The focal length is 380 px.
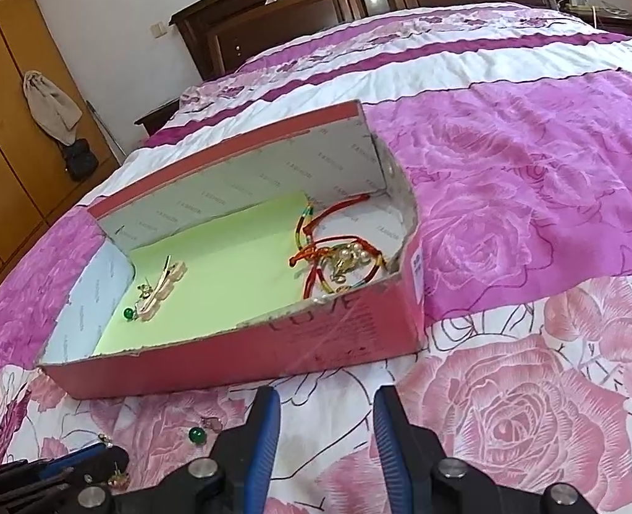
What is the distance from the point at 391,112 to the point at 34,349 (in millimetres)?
514

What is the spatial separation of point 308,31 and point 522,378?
1.882 meters

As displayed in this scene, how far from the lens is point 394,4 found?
4.840 feet

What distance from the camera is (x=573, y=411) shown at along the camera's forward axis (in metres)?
0.120

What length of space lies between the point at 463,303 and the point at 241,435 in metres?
0.143

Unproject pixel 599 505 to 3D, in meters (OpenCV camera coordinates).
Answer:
(0.102, 0.085, 0.084)

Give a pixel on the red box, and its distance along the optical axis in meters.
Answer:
(262,349), 0.179 meters

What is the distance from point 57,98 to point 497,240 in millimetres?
2517

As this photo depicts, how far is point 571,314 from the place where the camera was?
155mm

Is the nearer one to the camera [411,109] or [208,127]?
[411,109]

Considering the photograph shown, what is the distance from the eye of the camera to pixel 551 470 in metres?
0.105

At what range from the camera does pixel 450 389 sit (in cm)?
15.5

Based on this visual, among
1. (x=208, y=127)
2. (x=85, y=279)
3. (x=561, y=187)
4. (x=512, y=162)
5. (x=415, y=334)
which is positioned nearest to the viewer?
(x=415, y=334)

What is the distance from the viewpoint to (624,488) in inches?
3.32

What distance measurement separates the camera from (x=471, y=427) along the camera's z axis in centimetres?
13.5

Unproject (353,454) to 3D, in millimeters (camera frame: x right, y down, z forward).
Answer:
(16, 84, 147)

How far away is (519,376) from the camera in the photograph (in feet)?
0.475

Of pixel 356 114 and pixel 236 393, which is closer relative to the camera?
pixel 236 393
